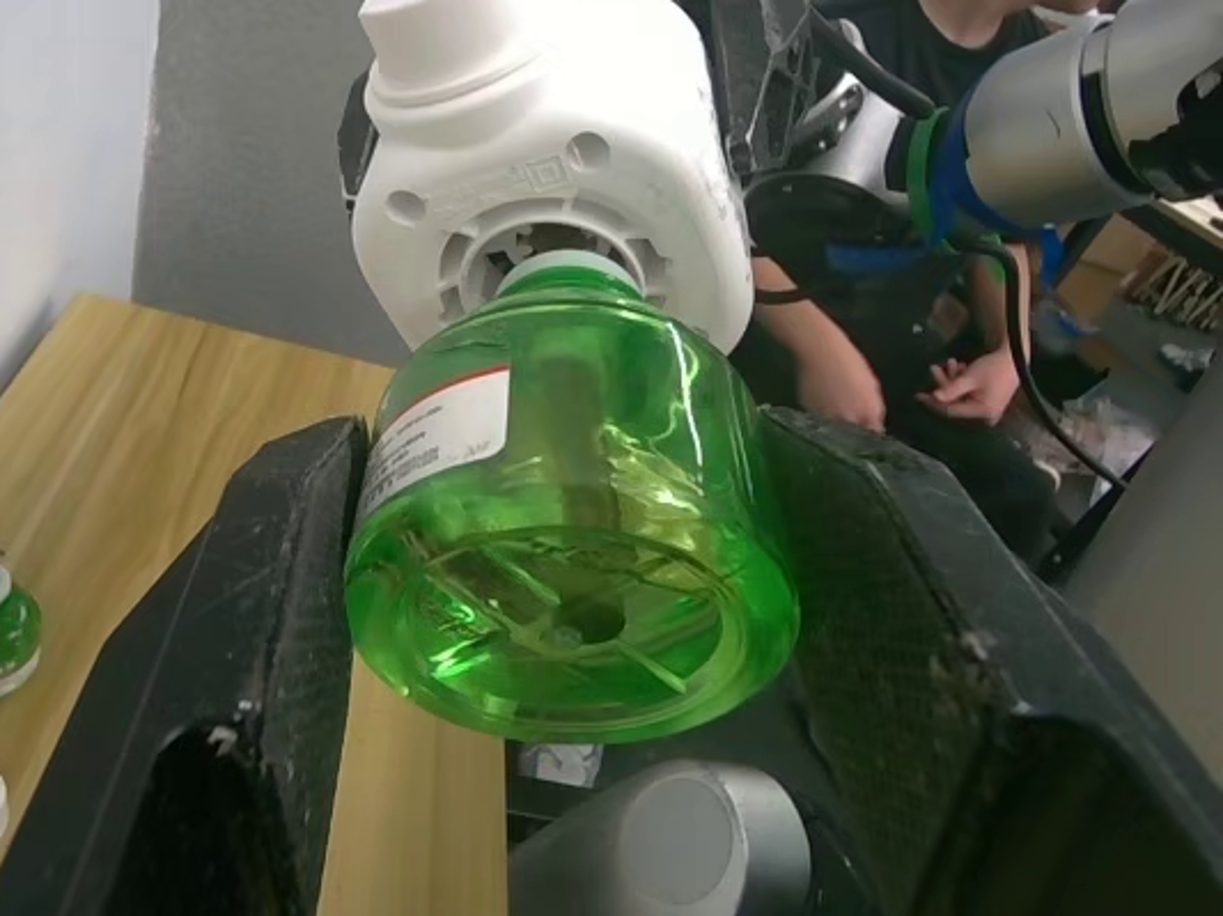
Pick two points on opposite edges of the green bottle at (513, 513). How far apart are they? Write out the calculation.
Real span ≈ 3.9 cm
Edge pixels: (349, 549), (759, 461)
Apparent span = √((759 - 349)² + (549 - 461)²) = 419 px
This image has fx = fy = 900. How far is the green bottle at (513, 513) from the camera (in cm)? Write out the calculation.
Distance from the camera = focal length · real span / apparent span = 900 · 3.9 / 419 = 8.4 cm
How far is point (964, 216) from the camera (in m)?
0.311
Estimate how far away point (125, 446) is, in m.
0.491
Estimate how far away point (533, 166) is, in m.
0.110
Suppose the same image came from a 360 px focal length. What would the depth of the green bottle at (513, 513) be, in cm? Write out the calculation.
Distance from the camera = focal length · real span / apparent span = 360 · 3.9 / 419 = 3.4 cm
